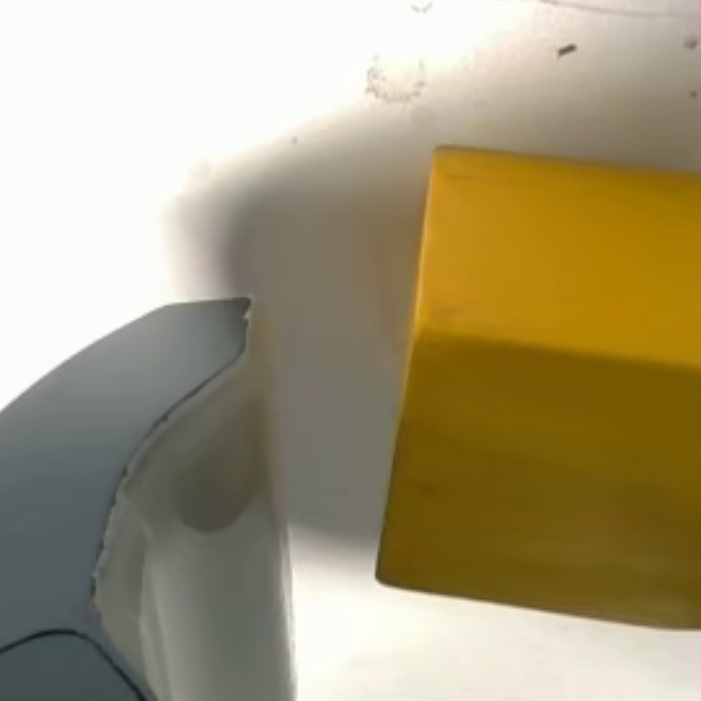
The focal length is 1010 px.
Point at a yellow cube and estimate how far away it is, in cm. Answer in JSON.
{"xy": [603, 381], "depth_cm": 9.4}
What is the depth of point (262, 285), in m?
0.147
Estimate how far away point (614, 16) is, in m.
0.113
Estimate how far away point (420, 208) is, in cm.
13.4
